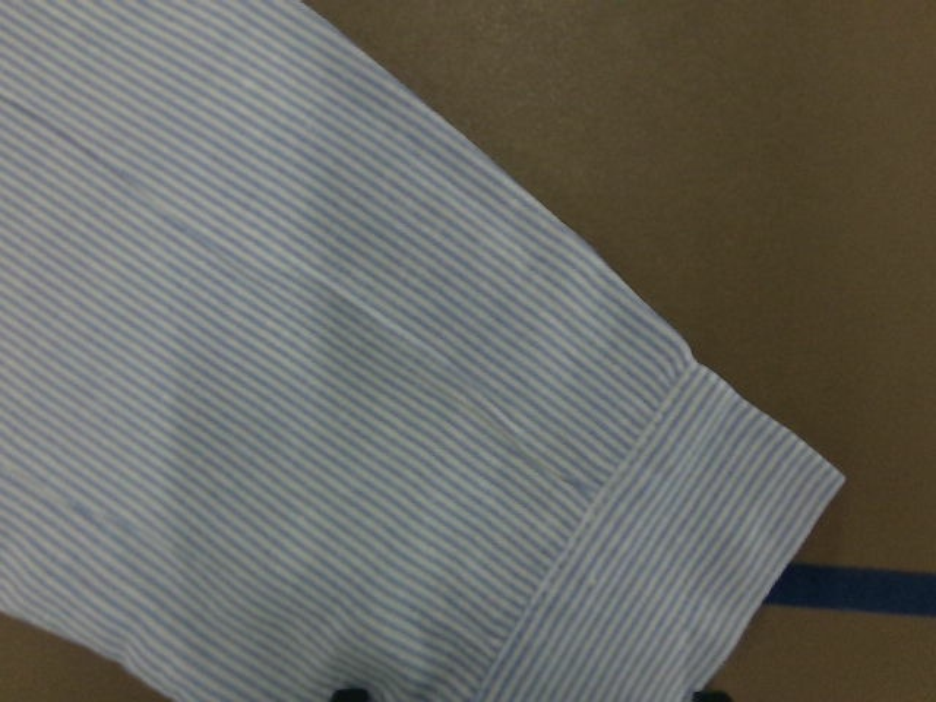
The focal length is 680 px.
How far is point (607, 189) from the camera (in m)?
0.146
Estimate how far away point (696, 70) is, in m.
0.145
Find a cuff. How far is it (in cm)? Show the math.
Location: (680, 547)
Edges: (578, 526), (740, 634)
Apparent size = √((740 - 578)² + (634 - 526)²) = 195 px
Actual size ≈ 4.3 cm
Distance = focal length · actual size / apparent size = 680 · 4.3 / 195 = 15.0 cm
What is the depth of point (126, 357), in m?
0.146
